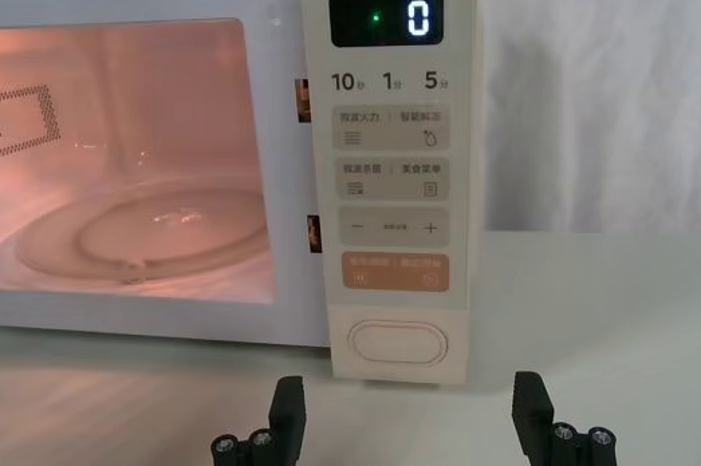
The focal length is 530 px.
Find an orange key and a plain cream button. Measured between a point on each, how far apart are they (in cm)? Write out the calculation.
Orange key: pixel (397, 272), depth ≈ 29.1 cm
Plain cream button: pixel (397, 342), depth ≈ 30.8 cm
Gap in the image plane ≈ 4.3 cm
Depth gap = 30.8 − 29.1 = 1.7 cm
Straight-line distance = √(gap in the image plane² + depth gap²) = √(4.3² + 1.7²) = 4.6 cm
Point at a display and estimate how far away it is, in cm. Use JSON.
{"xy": [385, 20], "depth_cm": 24.3}
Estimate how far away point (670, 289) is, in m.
0.433
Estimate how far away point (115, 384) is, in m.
0.339
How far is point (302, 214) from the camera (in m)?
0.287
